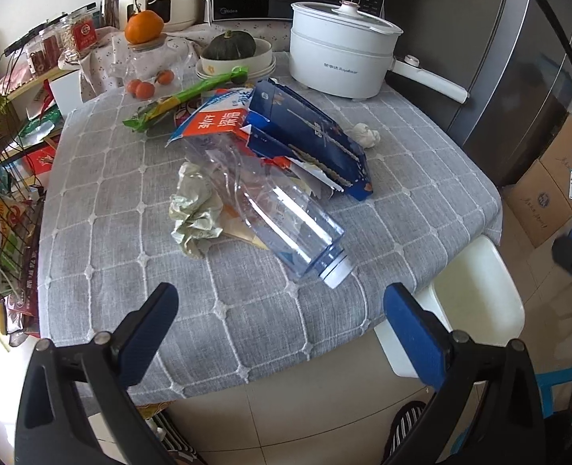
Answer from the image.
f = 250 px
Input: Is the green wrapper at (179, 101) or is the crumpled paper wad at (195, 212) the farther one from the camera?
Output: The green wrapper
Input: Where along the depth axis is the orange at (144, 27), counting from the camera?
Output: 261 mm
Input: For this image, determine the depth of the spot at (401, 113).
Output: 438 mm
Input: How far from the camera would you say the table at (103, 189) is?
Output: 256 mm
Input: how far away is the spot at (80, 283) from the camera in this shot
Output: 188 mm
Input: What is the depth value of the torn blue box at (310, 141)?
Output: 239 mm
